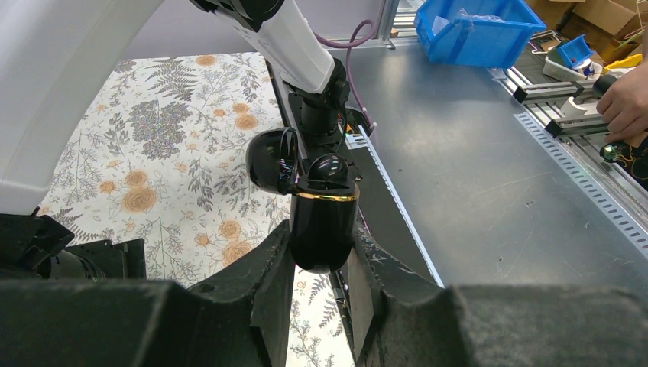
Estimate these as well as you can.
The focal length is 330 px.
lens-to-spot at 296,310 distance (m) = 0.397
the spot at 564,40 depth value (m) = 2.660
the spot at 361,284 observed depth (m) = 0.090
